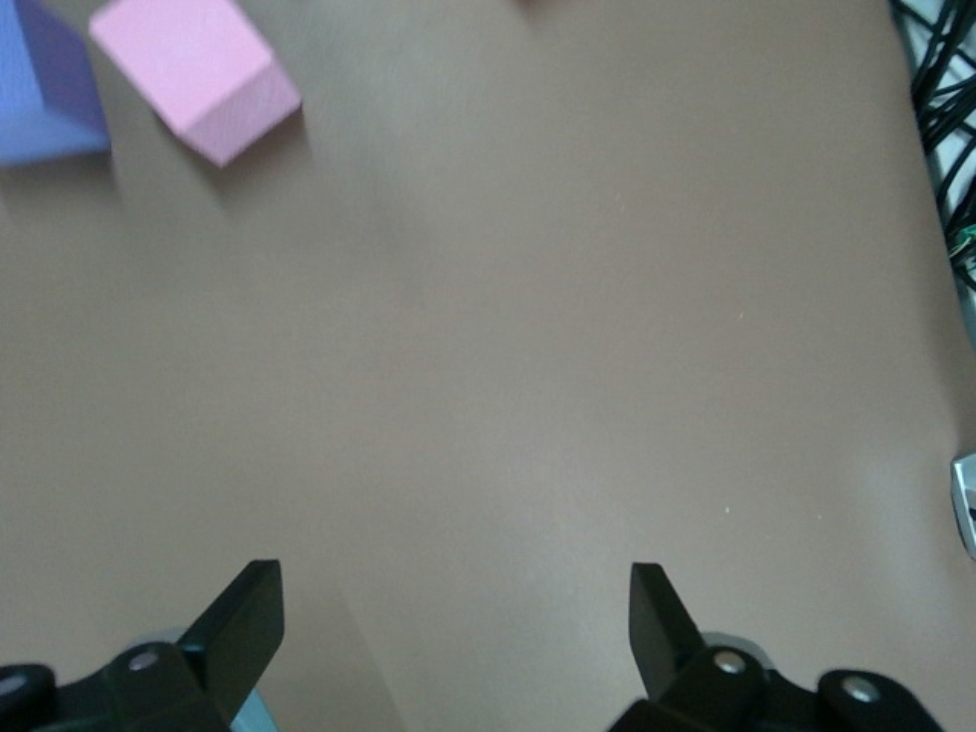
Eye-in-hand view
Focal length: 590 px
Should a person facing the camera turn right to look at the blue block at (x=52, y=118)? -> yes
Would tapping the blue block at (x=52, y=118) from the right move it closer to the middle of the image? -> no
